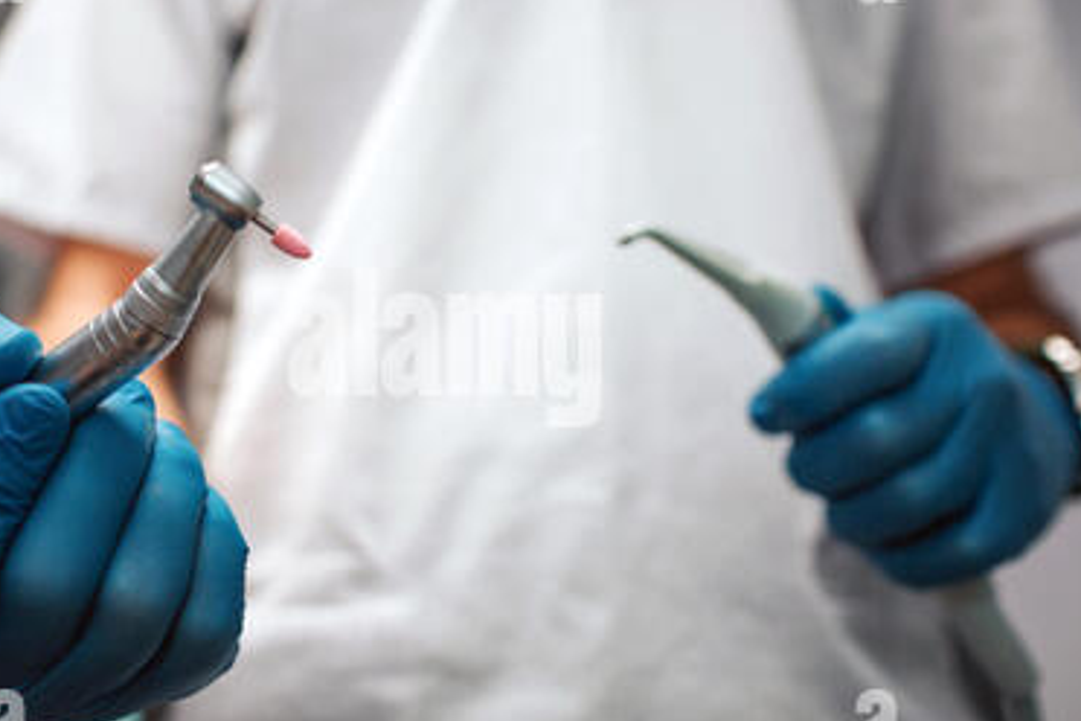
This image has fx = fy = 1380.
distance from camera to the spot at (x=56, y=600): 323 mm
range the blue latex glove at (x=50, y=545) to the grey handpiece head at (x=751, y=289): 226 mm
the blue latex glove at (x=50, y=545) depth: 323 mm
